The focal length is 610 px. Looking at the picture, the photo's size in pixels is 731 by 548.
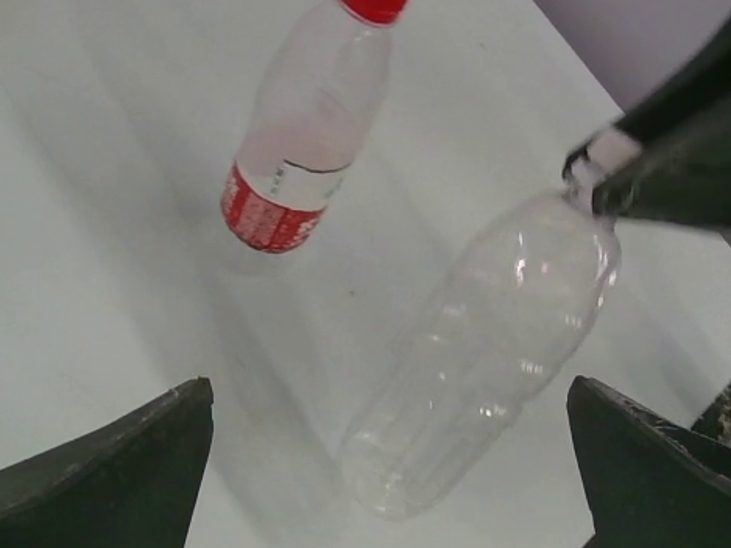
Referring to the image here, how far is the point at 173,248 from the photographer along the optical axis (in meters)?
0.42

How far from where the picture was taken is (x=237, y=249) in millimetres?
437

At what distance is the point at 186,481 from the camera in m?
0.13

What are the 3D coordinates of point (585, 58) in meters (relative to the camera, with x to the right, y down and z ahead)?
(0.312, -0.306, 0.866)

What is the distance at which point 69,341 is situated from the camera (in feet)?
1.18

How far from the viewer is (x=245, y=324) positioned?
0.41m

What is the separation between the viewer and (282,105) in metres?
0.31

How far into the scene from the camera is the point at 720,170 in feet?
0.72

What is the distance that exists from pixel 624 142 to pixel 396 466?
25.5cm

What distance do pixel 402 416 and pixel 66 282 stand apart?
0.23 meters

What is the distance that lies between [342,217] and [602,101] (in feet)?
1.49

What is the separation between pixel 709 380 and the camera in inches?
22.95

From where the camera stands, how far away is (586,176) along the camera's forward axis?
24.5cm

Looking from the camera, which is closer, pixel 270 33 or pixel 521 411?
pixel 521 411

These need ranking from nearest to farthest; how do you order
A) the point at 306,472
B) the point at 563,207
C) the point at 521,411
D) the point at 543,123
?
the point at 563,207 < the point at 306,472 < the point at 521,411 < the point at 543,123

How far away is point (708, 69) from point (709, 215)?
61 mm

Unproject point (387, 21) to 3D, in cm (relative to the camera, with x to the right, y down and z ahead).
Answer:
(1.0, -11.3, 28.0)

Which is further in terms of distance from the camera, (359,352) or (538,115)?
(538,115)

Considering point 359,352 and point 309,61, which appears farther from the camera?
point 359,352

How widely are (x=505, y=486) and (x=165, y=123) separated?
1.202ft

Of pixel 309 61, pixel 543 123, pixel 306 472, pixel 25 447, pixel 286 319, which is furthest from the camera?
pixel 543 123

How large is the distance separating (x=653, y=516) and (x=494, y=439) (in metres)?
0.36

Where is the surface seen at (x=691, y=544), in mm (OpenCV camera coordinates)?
(47, 39, 82)
